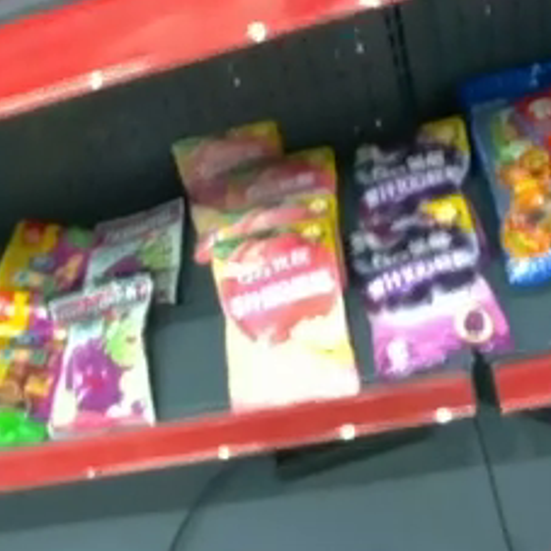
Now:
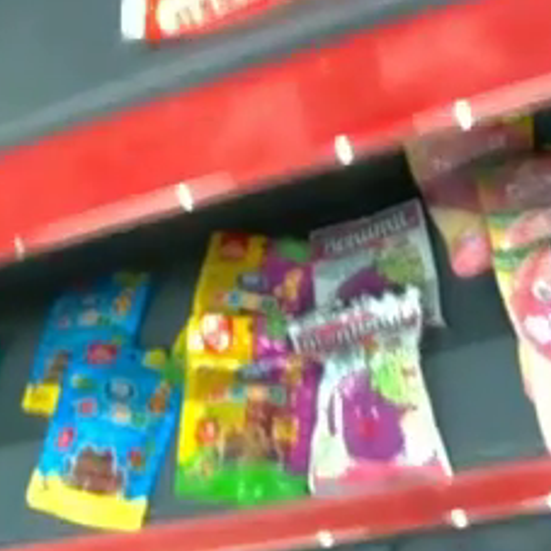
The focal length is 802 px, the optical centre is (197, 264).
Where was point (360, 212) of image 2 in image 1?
[138, 207]
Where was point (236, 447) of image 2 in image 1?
out of view
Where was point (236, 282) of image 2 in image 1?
[27, 263]
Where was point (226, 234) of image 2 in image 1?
[29, 222]
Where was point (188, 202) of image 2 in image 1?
out of view
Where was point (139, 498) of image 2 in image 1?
out of view
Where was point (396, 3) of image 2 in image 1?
out of view
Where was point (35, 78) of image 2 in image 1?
out of view
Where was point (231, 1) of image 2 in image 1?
out of view
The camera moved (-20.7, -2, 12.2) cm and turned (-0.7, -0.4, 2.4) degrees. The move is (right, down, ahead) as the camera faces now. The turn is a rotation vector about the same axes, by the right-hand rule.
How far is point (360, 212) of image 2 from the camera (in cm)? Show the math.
Same point in image 1: (138, 207)
Lens distortion: small
Without the rotation = (138, 207) rotated by (0.7, 0.4, -2.4) degrees = (141, 200)
Disparity in x = 141 − 360 = -219 px
Pixels from centre = 141 − 197 = -56 px
Depth = (focal length × move right − pixels from centre × move ahead) / disparity = (802 × (-20.7) − (-56) × 12.2) / (-219) = (-16601.4 − (-683.2)) / (-219) = -15918.2 / (-219) = 72.7 cm
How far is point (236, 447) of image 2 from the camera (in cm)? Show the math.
Same point in image 1: out of view, so can't triangulate
Depth by eye ≈ 62.2 cm
